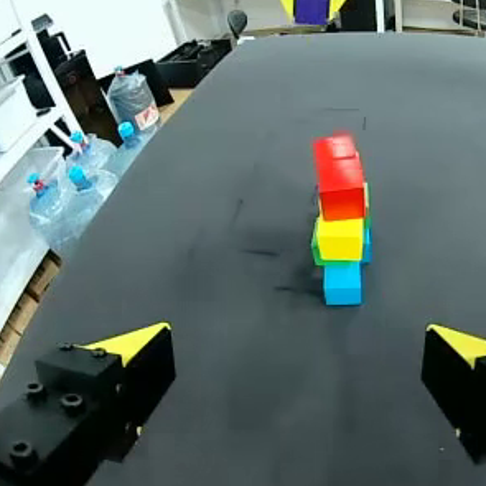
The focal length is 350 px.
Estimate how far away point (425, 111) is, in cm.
48.2
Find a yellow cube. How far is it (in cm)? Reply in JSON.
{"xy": [340, 238], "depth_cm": 24.0}
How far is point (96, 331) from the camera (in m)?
0.30
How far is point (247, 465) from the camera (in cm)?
20.4
